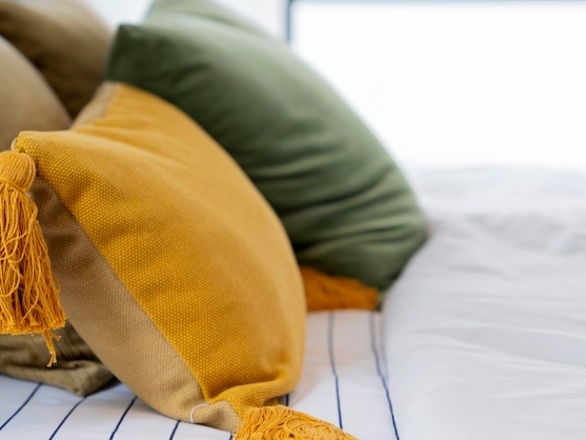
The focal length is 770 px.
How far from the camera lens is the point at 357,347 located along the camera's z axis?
95cm

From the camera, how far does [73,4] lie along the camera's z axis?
1.31 metres

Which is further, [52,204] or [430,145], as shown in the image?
[430,145]

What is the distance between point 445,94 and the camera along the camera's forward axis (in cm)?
337

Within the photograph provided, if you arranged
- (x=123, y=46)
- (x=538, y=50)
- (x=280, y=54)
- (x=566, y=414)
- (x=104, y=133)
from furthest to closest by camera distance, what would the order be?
(x=538, y=50)
(x=280, y=54)
(x=123, y=46)
(x=104, y=133)
(x=566, y=414)

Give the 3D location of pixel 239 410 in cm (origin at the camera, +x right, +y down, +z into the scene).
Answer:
(-5, 17, 69)

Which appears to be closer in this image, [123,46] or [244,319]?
[244,319]

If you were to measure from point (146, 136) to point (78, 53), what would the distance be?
16.4 inches

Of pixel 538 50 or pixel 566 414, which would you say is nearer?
pixel 566 414

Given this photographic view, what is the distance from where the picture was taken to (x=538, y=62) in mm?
3310

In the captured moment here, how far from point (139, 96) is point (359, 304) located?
1.40 ft

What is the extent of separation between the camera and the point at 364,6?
3245 millimetres

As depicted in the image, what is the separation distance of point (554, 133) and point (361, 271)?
251 centimetres

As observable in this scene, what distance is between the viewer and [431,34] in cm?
330

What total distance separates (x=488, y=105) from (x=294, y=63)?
228 cm

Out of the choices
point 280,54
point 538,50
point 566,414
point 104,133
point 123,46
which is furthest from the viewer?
point 538,50

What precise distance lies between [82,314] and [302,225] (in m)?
0.51

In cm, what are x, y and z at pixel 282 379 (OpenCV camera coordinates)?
(-1, 16, 76)

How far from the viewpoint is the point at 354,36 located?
330 cm

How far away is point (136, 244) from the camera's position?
691mm

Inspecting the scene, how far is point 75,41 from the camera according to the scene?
1.20 metres

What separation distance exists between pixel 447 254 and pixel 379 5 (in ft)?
7.51

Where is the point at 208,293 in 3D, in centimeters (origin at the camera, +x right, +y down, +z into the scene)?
(-8, 7, 72)
